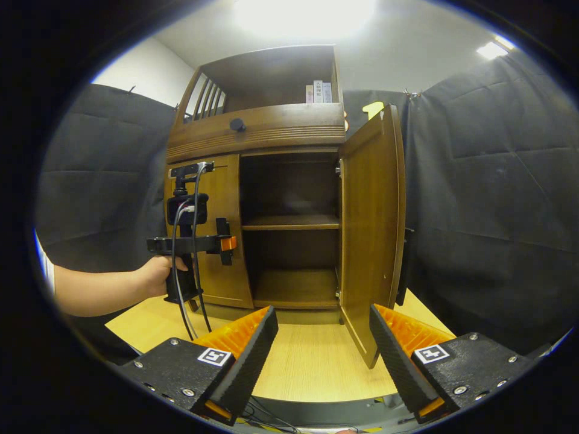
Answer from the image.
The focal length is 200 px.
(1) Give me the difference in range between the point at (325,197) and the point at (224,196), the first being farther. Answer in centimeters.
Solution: 27.8
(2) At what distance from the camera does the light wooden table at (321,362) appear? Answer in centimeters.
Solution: 37.1
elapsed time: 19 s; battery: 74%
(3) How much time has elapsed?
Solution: The elapsed time is 19 s.
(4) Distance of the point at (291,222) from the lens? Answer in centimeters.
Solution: 53.8
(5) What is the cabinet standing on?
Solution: A light wooden table
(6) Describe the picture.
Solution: A wide-angle view past two gripper jaws shows a brown wooden cabinet with its right door open, while a person's hand holds a black device with cables at the left.
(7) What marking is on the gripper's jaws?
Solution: Each jaw has a black and white square marker on it.
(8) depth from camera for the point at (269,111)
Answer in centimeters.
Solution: 45.9
